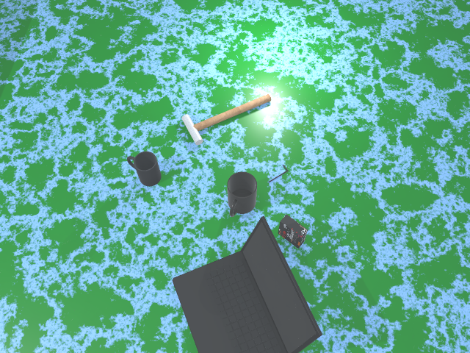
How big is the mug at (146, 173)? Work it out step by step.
Actual size ≈ 10.4 cm
Edge pixels: (140, 153), (150, 186)
Size in pixels = √((150 − 140)² + (186 − 153)²) = 34 px
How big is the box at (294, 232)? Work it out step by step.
Actual size ≈ 8.3 cm
Edge pixels: (279, 221), (304, 240)
Size in pixels = √((304 − 279)² + (240 − 221)²) = 31 px
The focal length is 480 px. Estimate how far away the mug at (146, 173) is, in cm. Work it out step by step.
Depth = focal length × actual size / size in pixels = 480 × 10.4 / 34 = 146.8 cm
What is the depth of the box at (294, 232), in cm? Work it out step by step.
Depth = focal length × actual size / size in pixels = 480 × 8.3 / 31 = 128.5 cm
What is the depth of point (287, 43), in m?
1.738
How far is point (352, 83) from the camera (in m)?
1.645
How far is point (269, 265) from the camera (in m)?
1.204
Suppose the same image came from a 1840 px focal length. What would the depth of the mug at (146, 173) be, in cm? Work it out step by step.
Depth = focal length × actual size / size in pixels = 1840 × 10.4 / 34 = 562.8 cm
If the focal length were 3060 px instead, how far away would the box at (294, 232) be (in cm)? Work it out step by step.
Depth = focal length × actual size / size in pixels = 3060 × 8.3 / 31 = 819.3 cm
